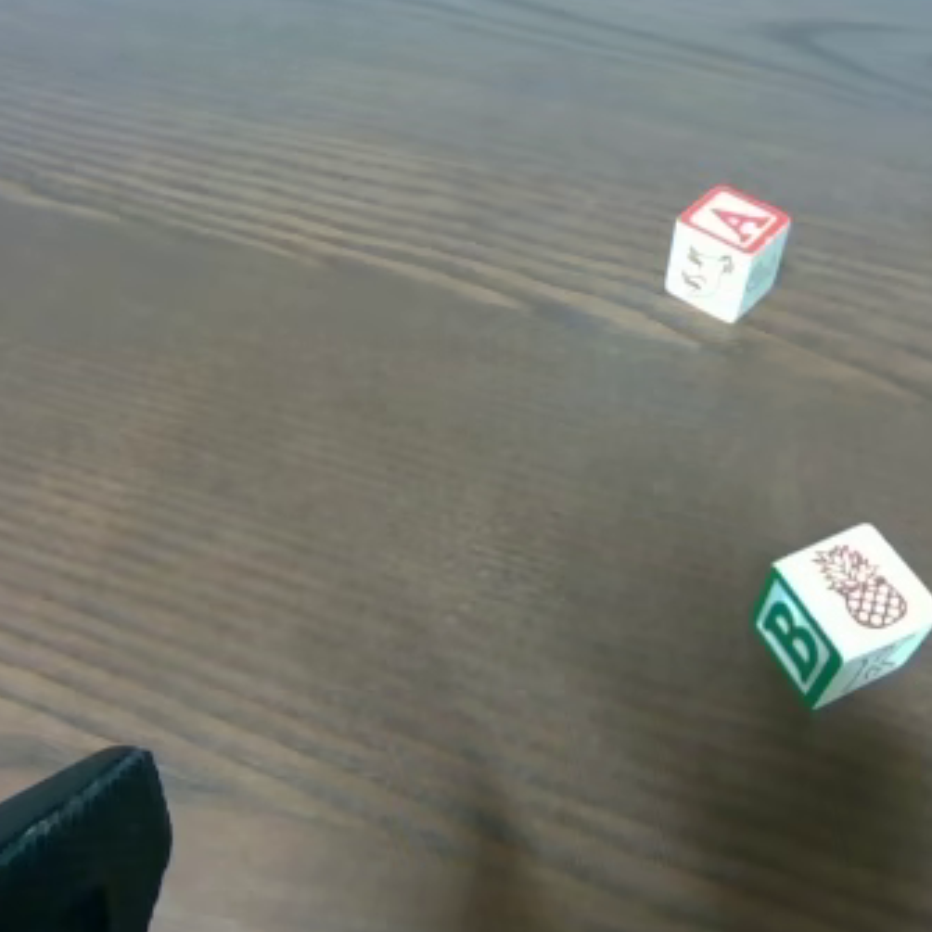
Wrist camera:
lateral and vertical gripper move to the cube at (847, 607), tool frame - 6.5 centimetres to the right, then 4.8 centimetres down
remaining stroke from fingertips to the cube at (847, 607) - 10.6 centimetres
